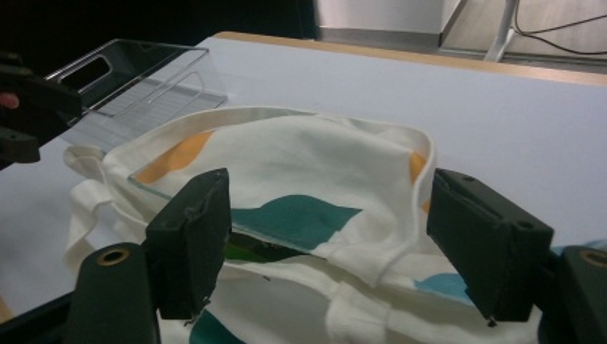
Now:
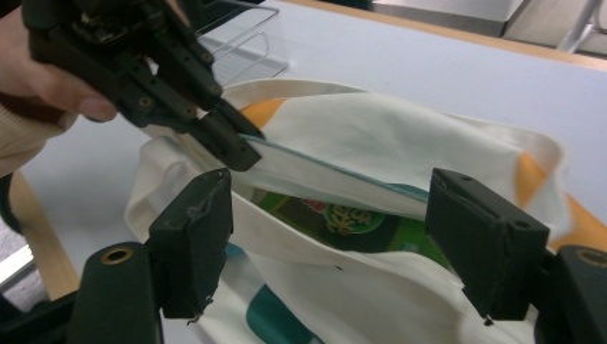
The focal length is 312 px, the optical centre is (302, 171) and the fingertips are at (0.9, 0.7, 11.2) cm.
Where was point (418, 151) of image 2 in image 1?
[334, 163]
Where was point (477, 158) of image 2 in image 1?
[381, 162]
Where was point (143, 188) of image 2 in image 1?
[78, 230]
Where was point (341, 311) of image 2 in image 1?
[271, 319]
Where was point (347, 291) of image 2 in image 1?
[272, 299]
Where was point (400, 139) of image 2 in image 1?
[316, 154]
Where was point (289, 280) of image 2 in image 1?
[222, 296]
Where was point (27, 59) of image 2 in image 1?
out of view
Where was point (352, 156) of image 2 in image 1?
[278, 175]
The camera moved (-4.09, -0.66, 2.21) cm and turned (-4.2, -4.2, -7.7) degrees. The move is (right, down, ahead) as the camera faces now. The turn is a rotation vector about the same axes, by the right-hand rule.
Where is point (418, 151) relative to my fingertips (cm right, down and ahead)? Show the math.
In image 1: (334, 163)
Lens distortion: small
Corrected for the turn = (334, 163) rotated by (4.2, 4.2, 7.7) degrees = (360, 146)
Parallax in x = 360 - 418 = -58 px
Pixels from centre = 360 - 302 = 58 px
Depth = (focal length * move right - pixels from centre * move ahead) / parallax = (312 * (-4.09) - 58 * 2.21) / (-58) = (-1276.08 - 128.18) / (-58) = -1404.26 / (-58) = 24.2 cm
Right of the camera = (x - centre x) * depth / focal length = (418 - 302) * 24.2 / 312 = 9.0 cm
Down from the camera = (y - centre y) * depth / focal length = (151 - 171) * 24.2 / 312 = -1.6 cm
From the fingertips = (right, down, depth) - fingertips = (9.0, -1.6, 24.2) - (0.9, 0.7, 11.2) = (8.1, -2.3, 13.0) cm
Between the fingers? no
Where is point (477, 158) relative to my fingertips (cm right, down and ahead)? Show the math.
In image 1: (381, 162)
Lens distortion: small
Corrected for the turn = (381, 162) rotated by (4.2, 4.2, 7.7) degrees = (408, 151)
Parallax in x = 408 - 477 = -69 px
Pixels from centre = 408 - 302 = 106 px
Depth = (focal length * move right - pixels from centre * move ahead) / parallax = (312 * (-4.09) - 106 * 2.21) / (-69) = (-1276.08 - 234.26) / (-69) = -1510.34 / (-69) = 21.9 cm
Right of the camera = (x - centre x) * depth / focal length = (477 - 302) * 21.9 / 312 = 12.3 cm
Down from the camera = (y - centre y) * depth / focal length = (158 - 171) * 21.9 / 312 = -0.9 cm
From the fingertips = (right, down, depth) - fingertips = (12.3, -0.9, 21.9) - (0.9, 0.7, 11.2) = (11.4, -1.6, 10.7) cm
Between the fingers? no
